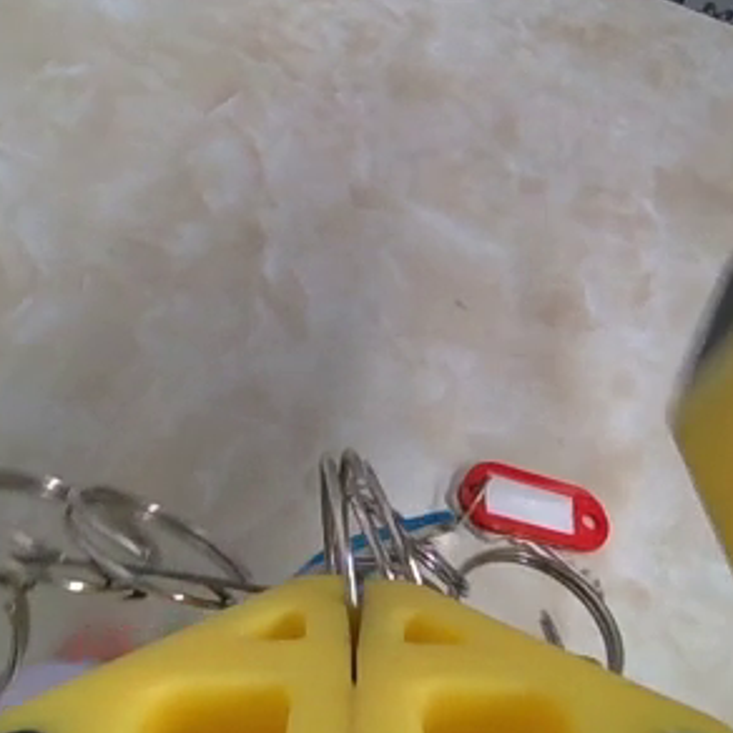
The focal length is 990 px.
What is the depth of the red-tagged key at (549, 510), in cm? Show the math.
Physical span ~ 4.9 cm
Edges: (458, 487), (609, 525)
Span in the image = sqrt((609 - 458)**2 + (525 - 487)**2) = 156 px
Distance from the camera = focal length * physical span / span in the image = 990 * 4.9 / 156 = 31.1 cm
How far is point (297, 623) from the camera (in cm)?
8.2
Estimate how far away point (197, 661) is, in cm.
7.4
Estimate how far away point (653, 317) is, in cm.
37.9
